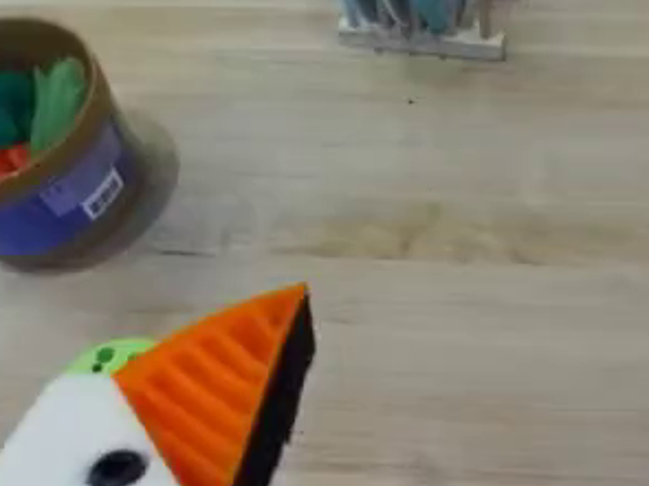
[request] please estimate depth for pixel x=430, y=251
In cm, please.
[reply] 51.1 cm
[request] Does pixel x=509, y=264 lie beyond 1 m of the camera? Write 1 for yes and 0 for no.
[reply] 0
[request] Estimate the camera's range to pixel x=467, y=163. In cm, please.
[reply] 54.1 cm
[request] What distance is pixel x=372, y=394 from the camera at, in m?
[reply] 0.469 m
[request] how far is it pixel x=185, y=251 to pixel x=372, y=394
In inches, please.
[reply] 6.4 in
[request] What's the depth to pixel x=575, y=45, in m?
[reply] 0.580 m
